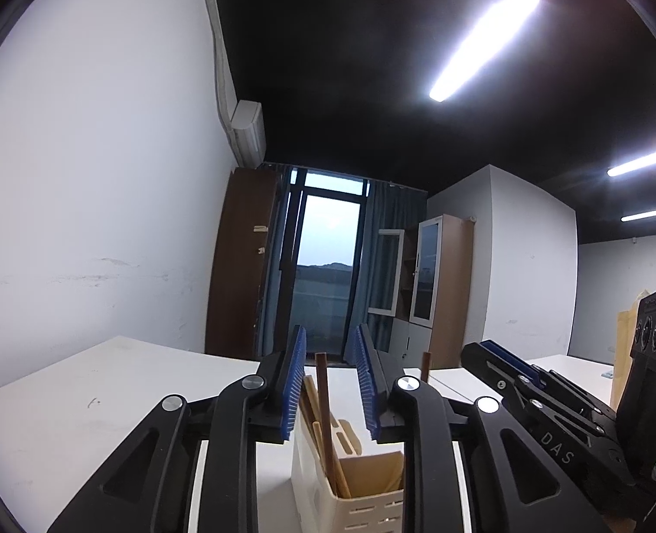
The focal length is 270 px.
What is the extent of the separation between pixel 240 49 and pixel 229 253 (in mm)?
1560

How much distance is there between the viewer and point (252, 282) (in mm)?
2059

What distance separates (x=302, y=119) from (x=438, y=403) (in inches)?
97.93

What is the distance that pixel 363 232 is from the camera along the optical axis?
3062 millimetres

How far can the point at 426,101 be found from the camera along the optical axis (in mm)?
1649

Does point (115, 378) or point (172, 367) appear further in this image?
point (172, 367)

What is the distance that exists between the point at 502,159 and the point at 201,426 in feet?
9.304

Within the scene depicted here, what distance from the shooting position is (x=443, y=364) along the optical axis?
2.031m

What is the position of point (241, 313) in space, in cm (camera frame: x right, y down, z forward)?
(-69.6, 37.4, 203.7)

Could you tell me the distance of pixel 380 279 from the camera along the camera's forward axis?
2.973 meters

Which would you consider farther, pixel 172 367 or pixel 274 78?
pixel 274 78

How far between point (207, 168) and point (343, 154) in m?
1.581

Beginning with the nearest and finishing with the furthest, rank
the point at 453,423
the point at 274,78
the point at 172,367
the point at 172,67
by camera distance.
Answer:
the point at 453,423, the point at 172,367, the point at 172,67, the point at 274,78

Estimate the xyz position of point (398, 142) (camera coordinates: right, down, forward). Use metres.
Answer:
(0.664, -1.183, 2.271)

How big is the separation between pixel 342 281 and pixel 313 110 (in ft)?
6.245

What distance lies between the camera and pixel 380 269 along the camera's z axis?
2978 mm

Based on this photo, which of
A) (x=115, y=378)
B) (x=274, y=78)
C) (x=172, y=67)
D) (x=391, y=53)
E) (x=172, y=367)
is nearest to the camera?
(x=115, y=378)

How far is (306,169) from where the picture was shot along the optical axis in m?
3.087

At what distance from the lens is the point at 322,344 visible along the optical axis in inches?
121.06

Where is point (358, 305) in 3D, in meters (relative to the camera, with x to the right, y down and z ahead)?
(0.340, 0.436, 2.947)

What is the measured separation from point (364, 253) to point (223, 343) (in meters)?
1.783

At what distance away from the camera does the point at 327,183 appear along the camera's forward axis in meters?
3.143
